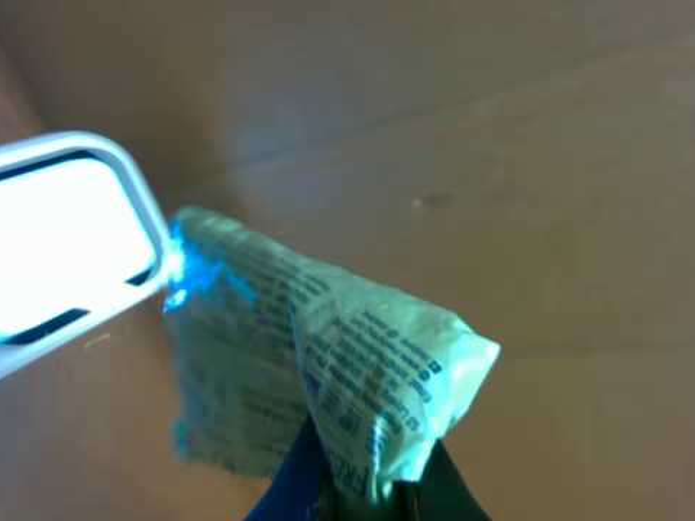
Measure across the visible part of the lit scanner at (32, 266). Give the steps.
Real size ≈ 9.1 cm
Edge pixels: (3, 144), (53, 350)
Apparent size = √((53 − 3)² + (350 − 144)²) = 212 px
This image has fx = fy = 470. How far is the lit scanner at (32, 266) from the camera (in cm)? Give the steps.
Distance from the camera = focal length × real size ÷ apparent size = 470 × 9.1 ÷ 212 = 20.2 cm
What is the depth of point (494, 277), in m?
0.244
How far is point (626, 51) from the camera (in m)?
0.184
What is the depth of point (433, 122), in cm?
22.0
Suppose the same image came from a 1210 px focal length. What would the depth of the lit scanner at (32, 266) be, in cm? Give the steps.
Distance from the camera = focal length × real size ÷ apparent size = 1210 × 9.1 ÷ 212 = 51.9 cm
